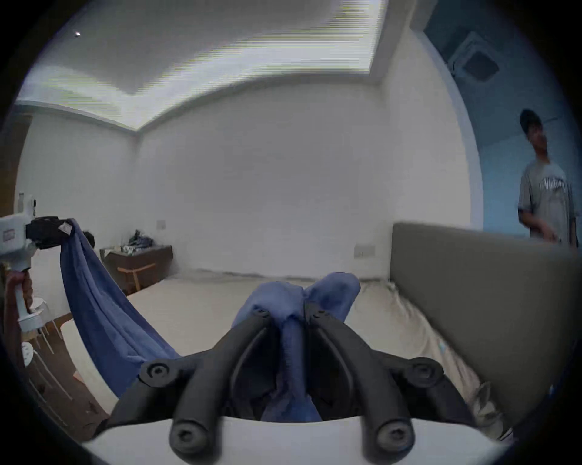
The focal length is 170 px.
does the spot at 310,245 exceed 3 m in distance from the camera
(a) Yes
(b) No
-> (b) No
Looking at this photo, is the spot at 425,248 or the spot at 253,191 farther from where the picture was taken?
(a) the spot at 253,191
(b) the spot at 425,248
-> (a) the spot at 253,191
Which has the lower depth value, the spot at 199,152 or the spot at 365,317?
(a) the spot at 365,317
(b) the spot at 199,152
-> (a) the spot at 365,317
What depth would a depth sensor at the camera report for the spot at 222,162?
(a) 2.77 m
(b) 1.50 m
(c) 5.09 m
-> (b) 1.50 m
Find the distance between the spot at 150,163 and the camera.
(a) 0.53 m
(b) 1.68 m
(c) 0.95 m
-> (b) 1.68 m
